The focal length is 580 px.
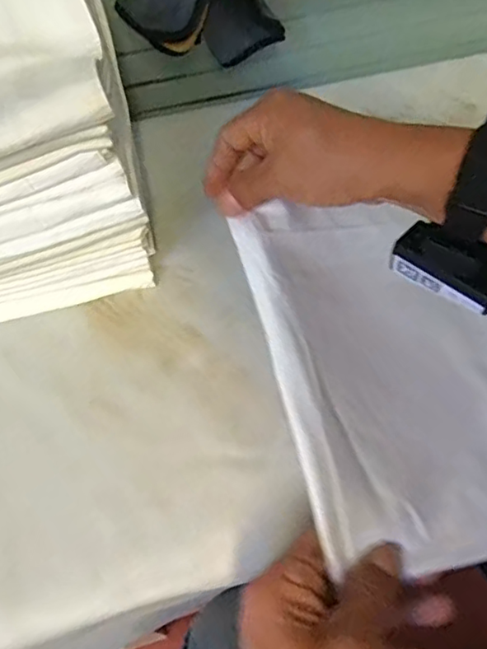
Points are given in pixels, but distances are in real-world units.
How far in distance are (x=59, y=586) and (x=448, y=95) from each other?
515 millimetres

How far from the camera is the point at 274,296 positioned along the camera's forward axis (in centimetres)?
37.0

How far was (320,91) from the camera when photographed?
1.791 feet

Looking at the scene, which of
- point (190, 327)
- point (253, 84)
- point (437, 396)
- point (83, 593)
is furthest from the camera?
point (253, 84)

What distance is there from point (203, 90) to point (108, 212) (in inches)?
11.46

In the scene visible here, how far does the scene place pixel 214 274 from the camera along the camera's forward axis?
436 millimetres

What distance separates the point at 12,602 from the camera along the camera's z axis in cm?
33.4

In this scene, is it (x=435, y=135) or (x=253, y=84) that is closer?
(x=435, y=135)

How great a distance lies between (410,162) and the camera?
1.058 feet

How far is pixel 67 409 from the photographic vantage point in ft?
1.27

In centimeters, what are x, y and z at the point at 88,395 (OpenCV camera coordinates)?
(-10.3, 4.8, 39.1)

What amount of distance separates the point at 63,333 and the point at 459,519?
0.936ft

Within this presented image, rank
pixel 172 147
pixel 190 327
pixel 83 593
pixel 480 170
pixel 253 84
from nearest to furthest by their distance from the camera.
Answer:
pixel 480 170 → pixel 83 593 → pixel 190 327 → pixel 172 147 → pixel 253 84

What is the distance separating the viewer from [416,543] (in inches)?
12.40

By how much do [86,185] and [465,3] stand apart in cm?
48.5

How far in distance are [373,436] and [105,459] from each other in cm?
16.8

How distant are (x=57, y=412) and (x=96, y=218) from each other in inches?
5.19

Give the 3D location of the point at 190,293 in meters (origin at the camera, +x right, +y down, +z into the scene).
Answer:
(-0.039, -0.023, 0.429)

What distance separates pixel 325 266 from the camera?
401mm

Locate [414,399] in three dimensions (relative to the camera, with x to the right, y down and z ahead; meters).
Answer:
(0.109, 0.047, 0.366)

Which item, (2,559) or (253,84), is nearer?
(2,559)

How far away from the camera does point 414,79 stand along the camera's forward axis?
1.815 feet

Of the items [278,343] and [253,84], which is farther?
[253,84]
